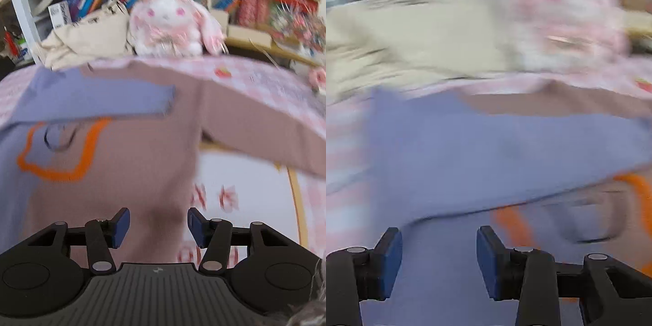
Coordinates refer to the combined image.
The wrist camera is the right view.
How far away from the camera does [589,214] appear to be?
0.869ft

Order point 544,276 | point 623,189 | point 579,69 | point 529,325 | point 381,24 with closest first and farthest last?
point 529,325
point 544,276
point 623,189
point 381,24
point 579,69

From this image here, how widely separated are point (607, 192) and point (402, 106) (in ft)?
0.761

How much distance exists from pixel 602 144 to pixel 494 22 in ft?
0.761

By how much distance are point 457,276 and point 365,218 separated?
3.76 inches

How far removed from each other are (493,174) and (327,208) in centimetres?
14.7

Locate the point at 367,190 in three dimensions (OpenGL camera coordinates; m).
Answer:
(-0.106, -0.025, -0.284)

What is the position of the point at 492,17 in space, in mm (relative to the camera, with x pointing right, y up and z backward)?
(9, 202, -443)

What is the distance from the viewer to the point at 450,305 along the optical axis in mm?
200

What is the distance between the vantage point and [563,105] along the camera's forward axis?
0.391m

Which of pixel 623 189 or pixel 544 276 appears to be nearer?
pixel 544 276

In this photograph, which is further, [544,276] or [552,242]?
[552,242]

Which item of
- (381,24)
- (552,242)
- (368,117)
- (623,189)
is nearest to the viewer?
(552,242)

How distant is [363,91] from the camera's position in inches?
15.32

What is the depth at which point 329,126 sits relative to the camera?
0.357 meters

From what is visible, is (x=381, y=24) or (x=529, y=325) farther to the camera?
(x=381, y=24)

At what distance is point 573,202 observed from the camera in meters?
0.274

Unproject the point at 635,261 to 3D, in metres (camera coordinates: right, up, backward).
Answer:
(0.113, -0.073, -0.233)

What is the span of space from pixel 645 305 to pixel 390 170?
0.812 ft

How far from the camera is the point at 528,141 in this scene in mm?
331

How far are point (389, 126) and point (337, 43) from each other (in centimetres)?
15.9

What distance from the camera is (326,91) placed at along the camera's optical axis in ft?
1.257

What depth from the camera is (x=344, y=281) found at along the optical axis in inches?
3.01
